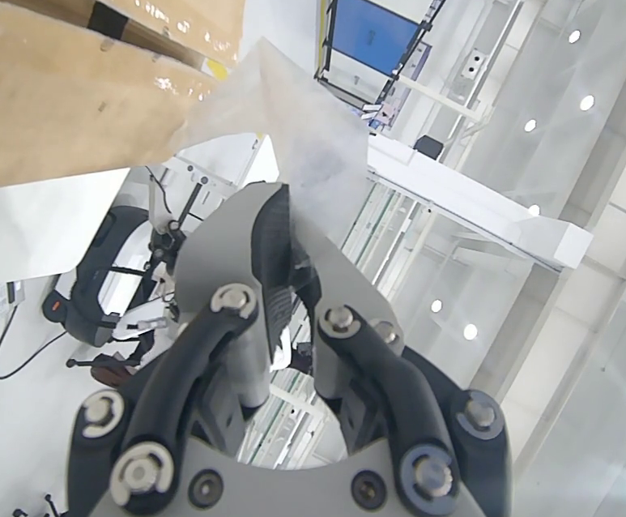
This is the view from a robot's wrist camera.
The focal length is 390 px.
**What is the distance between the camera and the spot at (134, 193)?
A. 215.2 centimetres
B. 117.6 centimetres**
A

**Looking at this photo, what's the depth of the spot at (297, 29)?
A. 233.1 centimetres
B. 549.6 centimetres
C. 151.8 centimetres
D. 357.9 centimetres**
D

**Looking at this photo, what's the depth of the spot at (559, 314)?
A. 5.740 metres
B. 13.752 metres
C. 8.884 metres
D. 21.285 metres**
A

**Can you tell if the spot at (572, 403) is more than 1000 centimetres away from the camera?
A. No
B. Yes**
A

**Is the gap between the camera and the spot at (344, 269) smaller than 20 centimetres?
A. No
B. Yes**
B

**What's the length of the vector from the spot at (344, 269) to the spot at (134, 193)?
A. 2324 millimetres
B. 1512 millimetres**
A

